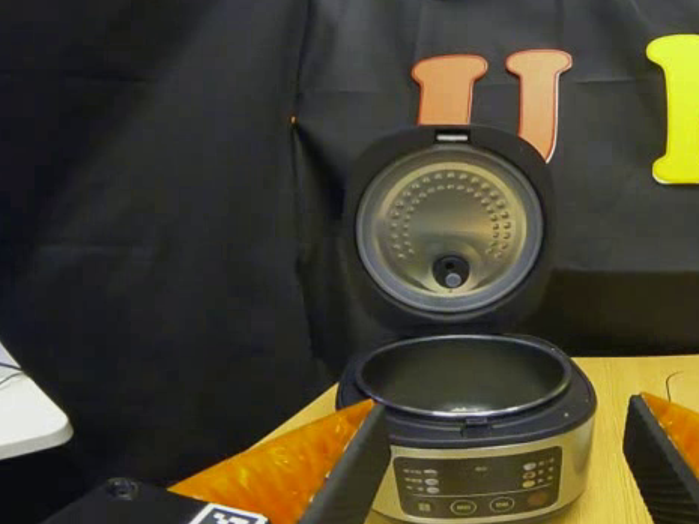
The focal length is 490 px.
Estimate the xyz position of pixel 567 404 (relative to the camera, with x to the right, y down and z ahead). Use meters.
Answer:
(0.147, 0.122, 0.304)

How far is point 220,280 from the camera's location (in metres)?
0.934

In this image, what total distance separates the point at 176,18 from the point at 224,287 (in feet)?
1.989

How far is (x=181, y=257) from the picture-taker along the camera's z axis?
891 mm

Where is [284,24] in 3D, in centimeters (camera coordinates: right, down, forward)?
(-18.3, -57.5, 93.9)

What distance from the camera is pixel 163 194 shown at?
860 millimetres

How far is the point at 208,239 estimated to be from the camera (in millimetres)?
916

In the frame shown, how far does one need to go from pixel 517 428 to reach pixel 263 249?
0.764 meters

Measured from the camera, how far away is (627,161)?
643mm

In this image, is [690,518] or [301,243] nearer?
[690,518]

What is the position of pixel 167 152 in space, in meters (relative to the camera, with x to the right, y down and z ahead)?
(-0.363, -0.216, 0.853)

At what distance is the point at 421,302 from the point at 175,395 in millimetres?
663

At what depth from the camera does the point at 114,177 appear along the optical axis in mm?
805

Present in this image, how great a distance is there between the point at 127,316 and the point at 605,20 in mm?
1057

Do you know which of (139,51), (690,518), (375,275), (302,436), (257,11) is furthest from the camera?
(257,11)

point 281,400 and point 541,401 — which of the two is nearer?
point 541,401

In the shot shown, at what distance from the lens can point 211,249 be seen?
0.921 m

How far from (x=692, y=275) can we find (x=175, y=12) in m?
1.101

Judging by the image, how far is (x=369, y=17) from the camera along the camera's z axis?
90.6cm

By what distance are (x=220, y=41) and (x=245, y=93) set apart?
0.140m

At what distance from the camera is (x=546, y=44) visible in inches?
27.70

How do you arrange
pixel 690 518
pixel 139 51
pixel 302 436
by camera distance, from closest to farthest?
1. pixel 690 518
2. pixel 302 436
3. pixel 139 51

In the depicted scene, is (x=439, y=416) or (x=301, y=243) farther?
(x=301, y=243)
